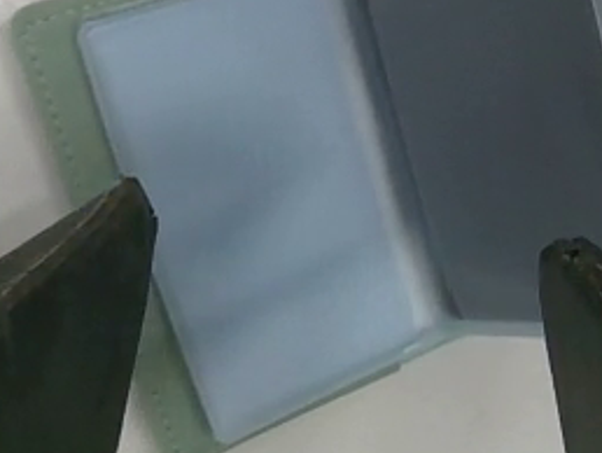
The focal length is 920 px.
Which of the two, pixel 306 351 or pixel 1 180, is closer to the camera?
pixel 1 180

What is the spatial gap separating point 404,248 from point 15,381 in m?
0.124

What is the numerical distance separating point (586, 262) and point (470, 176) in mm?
74

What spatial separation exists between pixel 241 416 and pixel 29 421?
107 mm

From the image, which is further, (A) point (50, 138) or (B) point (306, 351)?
(B) point (306, 351)

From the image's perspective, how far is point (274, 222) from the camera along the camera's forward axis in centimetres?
20.3

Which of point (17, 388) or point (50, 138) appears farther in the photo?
point (50, 138)

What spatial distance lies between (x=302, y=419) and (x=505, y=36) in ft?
0.330

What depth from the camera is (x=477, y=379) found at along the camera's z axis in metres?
0.232

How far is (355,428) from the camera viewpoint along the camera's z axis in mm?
224

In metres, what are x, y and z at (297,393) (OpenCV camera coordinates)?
(0.000, 0.038, 0.215)

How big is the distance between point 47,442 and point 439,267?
121mm

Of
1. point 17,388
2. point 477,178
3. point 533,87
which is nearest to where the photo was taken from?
point 17,388

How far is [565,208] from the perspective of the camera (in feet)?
0.602

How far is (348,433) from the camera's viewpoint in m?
0.223

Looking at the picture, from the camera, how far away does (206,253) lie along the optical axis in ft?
0.657

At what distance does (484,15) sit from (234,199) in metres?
0.066

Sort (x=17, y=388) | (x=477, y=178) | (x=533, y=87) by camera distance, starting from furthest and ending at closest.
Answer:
(x=477, y=178) → (x=533, y=87) → (x=17, y=388)

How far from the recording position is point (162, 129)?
0.628 feet

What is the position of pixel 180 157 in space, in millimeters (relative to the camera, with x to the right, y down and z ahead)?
(-25, -15, 194)

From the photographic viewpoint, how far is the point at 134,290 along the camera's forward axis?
0.150 m

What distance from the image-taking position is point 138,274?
153 mm

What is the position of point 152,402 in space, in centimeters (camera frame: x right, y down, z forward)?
(-3.2, 3.8, 20.5)
